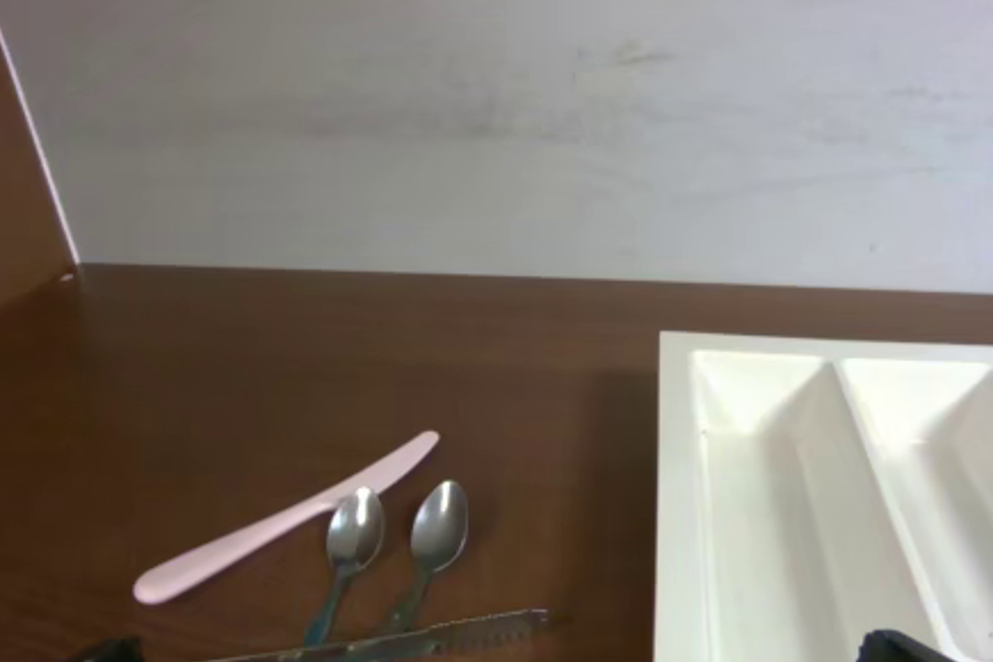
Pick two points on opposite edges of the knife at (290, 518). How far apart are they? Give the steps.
Real span ~ 16.7 cm
Opposite edges: (135, 597), (433, 447)
Span in pixels = sqrt((433 - 135)**2 + (597 - 447)**2) = 334 px
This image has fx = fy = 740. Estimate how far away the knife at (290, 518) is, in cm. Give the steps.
Distance from the camera = focal length * real span / span in pixels = 740 * 16.7 / 334 = 37.0 cm
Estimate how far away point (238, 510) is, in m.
0.387
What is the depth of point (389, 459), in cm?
41.6
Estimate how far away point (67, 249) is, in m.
0.697
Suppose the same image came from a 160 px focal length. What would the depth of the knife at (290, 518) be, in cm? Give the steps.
Distance from the camera = focal length * real span / span in pixels = 160 * 16.7 / 334 = 8.0 cm
